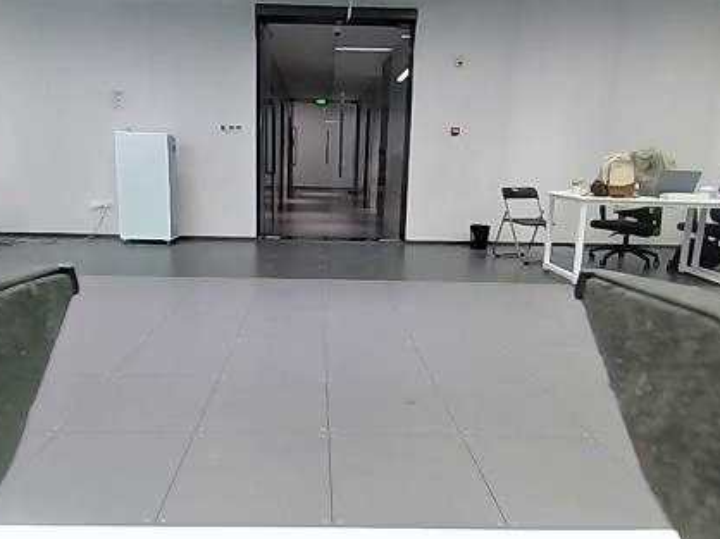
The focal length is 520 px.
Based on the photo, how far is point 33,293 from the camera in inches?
3.17

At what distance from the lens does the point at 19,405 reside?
7.8 centimetres

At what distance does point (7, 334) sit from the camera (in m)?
0.074

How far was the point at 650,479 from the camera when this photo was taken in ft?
0.267

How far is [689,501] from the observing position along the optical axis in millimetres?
73

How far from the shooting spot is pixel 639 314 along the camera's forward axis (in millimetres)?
81

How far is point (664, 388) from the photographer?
0.251 feet

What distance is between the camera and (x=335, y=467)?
1831 millimetres
